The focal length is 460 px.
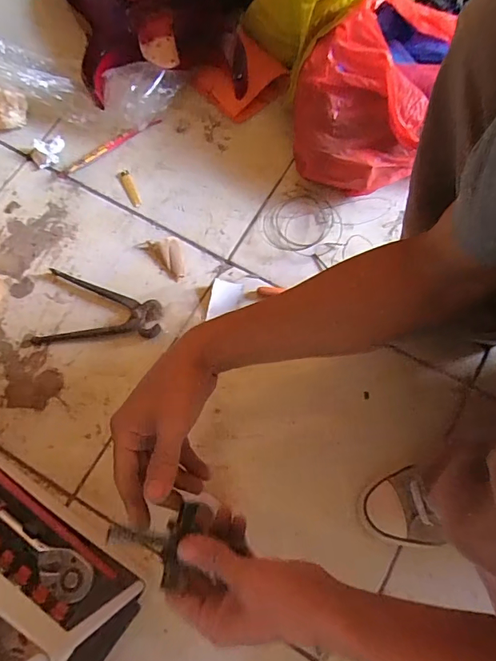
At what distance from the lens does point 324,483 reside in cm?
64.4

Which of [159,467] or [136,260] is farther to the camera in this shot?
[136,260]

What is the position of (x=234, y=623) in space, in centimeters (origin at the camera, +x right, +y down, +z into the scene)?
(-1.0, 21.5, 33.6)

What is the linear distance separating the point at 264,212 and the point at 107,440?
0.42 meters

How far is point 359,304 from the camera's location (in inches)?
16.00

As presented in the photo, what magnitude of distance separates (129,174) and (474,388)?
63.1 cm

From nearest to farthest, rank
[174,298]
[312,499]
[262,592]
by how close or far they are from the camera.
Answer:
[262,592] < [312,499] < [174,298]

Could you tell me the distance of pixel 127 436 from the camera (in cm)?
38.6

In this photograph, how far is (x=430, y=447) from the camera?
2.156ft

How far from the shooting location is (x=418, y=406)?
2.214ft

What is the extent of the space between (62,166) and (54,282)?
0.21 metres

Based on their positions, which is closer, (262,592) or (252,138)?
(262,592)

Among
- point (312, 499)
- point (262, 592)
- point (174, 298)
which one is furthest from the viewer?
point (174, 298)

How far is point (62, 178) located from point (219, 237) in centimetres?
28.8

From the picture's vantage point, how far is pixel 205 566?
35.0cm

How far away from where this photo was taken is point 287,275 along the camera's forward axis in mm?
712

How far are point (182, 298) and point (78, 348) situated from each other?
0.17 meters

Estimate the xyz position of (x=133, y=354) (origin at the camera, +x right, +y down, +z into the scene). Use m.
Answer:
(-0.167, 0.034, 0.667)

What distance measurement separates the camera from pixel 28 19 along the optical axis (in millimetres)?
975

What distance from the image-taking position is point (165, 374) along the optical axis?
15.62 inches

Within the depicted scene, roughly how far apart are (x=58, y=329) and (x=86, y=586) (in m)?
0.35

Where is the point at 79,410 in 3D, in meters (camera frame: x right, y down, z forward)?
(-0.240, 0.114, 0.653)

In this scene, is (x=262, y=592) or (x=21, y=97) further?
(x=21, y=97)
